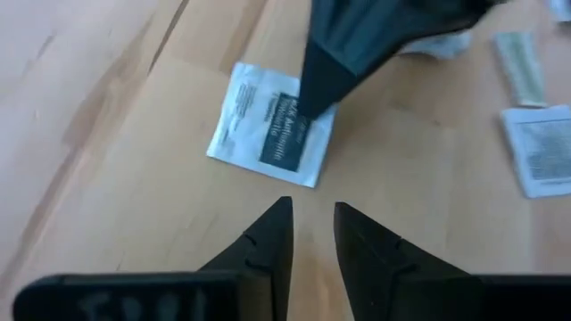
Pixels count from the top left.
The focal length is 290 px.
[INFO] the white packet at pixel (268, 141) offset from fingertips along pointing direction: 49 millimeters.
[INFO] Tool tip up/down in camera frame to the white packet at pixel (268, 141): Up.
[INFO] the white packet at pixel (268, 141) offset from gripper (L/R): 20 millimeters to the left.
